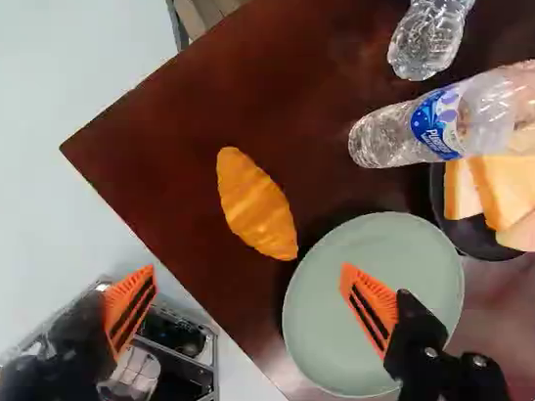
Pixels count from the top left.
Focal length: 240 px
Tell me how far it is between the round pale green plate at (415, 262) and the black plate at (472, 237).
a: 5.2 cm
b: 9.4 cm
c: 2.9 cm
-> b
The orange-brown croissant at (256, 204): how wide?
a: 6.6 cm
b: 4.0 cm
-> a
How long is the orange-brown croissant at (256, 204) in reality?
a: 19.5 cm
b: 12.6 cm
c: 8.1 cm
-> b
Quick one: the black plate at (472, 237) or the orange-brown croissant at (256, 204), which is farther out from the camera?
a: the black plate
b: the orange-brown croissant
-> a
